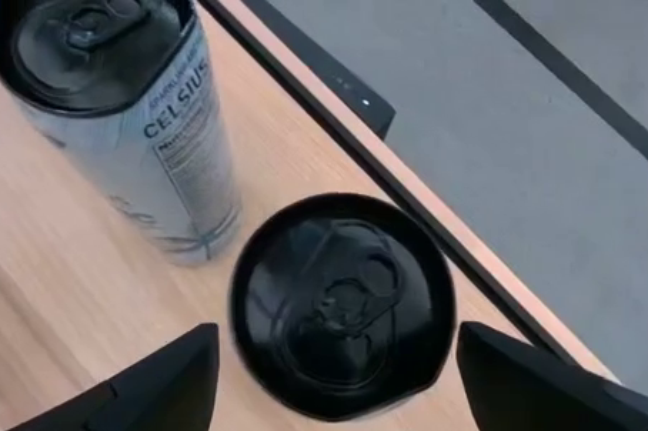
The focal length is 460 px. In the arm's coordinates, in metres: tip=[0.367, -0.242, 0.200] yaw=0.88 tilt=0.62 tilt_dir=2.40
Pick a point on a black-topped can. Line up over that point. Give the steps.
Black-topped can: at (341, 308)
Going straight down, the gripper lands at: (346, 338)
Error right in the picture: about -0.002 m
Error up in the picture: about 0.007 m
Picture right, in the arm's axes = (cos(yaw), sin(yaw)) = (cos(0.88), sin(0.88)) = (0.637, 0.771)
Picture up, in the arm's axes = (-sin(yaw), cos(yaw)) = (-0.771, 0.637)
Move = error right * picture right + error up * picture up = -0.002 * (0.637, 0.771) + 0.007 * (-0.771, 0.637) = (-0.007, 0.003) m
Goal = tip + move = (0.367, -0.242) + (-0.007, 0.003) = (0.360, -0.239) m
Length of the move = sqrt((-0.007)^2 + 0.003^2) = 0.008 m
Lined up to begin with (within 0.02 m)? 0.008 < 0.02, so yes
